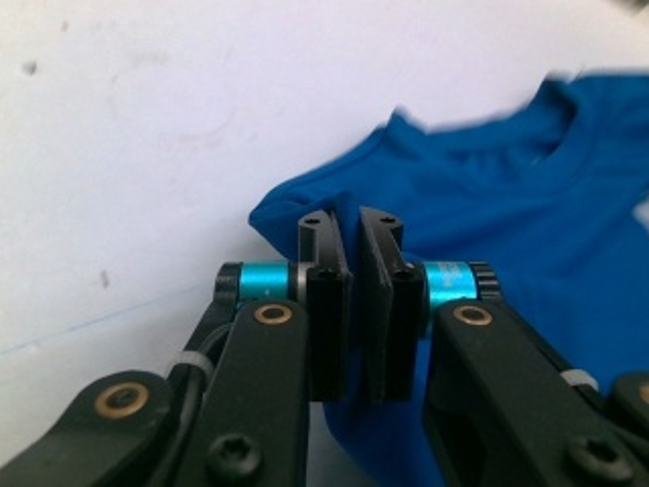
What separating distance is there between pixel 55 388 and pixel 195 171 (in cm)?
8.4

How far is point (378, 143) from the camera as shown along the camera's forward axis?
0.19m

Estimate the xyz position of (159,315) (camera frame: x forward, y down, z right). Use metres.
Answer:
(0.123, 0.020, -0.047)

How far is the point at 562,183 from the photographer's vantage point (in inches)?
8.36

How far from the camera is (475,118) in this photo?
0.23 m

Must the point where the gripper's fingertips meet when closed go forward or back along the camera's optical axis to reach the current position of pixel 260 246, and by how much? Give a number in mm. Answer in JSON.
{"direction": "forward", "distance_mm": 33}

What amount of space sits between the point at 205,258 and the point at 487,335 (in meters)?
0.09

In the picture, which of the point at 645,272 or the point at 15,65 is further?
the point at 645,272

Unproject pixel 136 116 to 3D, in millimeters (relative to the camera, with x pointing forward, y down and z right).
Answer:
(165, -49, -72)

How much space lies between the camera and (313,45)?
0.760 feet

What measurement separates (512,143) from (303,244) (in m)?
0.16

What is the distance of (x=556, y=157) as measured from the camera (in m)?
0.22

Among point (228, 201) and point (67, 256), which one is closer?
point (67, 256)

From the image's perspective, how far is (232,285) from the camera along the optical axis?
0.09 meters

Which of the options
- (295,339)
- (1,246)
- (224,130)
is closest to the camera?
(295,339)

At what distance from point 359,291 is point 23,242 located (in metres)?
0.10

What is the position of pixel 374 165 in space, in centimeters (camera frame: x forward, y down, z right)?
(18.2, -3.2, 2.0)

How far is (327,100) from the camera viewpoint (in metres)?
0.21

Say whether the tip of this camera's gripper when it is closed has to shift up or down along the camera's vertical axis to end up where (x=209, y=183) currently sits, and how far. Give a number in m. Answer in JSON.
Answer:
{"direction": "up", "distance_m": 0.029}

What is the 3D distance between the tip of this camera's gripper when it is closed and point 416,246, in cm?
5.9

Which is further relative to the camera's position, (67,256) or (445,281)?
(67,256)

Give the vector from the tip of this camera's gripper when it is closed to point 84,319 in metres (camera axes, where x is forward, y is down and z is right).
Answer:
(0.002, 0.013, -0.070)

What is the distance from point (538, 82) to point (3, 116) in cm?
28.7

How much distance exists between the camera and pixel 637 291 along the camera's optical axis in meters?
0.18

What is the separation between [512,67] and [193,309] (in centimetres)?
25.8

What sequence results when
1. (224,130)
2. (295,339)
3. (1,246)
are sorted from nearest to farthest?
1. (295,339)
2. (1,246)
3. (224,130)

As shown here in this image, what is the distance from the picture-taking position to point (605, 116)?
9.54 inches
